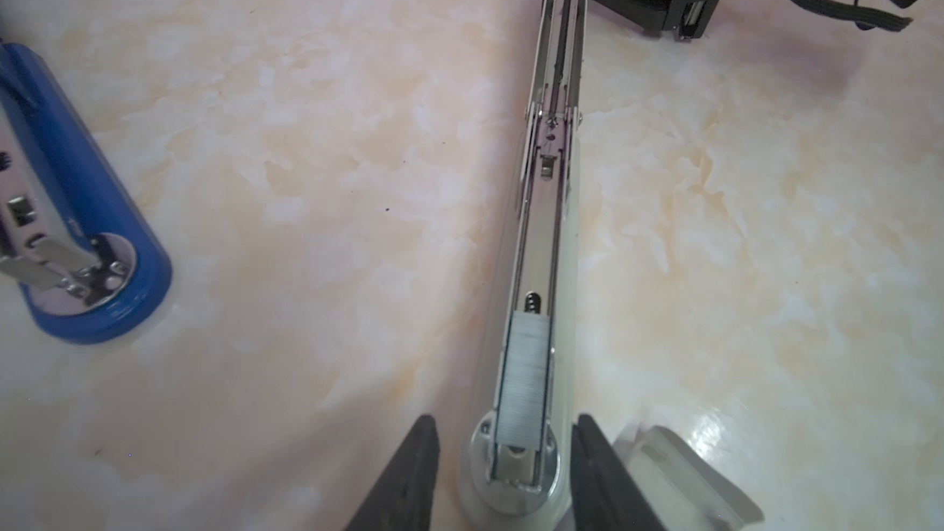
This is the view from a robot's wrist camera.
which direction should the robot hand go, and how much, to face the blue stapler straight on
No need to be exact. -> left 134 millimetres, up 27 millimetres
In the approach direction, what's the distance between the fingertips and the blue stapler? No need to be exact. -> 41 millimetres
